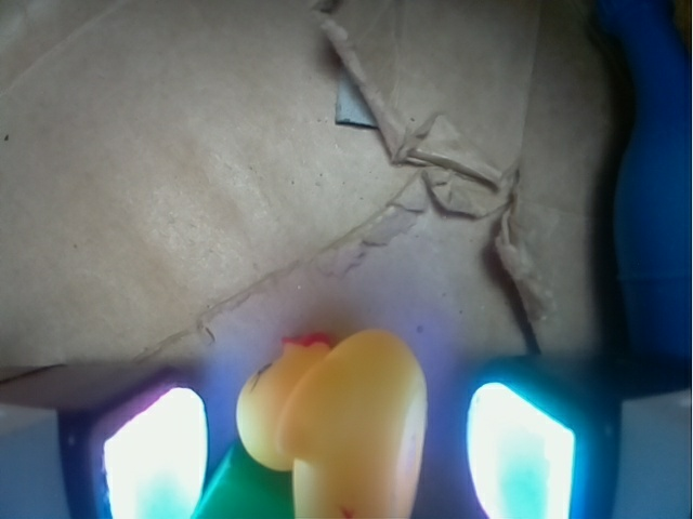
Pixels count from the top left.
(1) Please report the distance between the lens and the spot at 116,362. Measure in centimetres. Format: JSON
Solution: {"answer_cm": 6.4}
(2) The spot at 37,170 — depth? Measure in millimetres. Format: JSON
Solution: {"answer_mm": 63}
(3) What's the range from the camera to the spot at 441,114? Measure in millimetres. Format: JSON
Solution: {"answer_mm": 68}
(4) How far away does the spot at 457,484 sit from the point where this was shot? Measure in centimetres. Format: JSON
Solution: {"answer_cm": 6.8}
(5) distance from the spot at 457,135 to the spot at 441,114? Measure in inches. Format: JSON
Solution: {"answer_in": 0.2}
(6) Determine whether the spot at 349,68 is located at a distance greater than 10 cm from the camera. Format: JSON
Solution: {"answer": false}
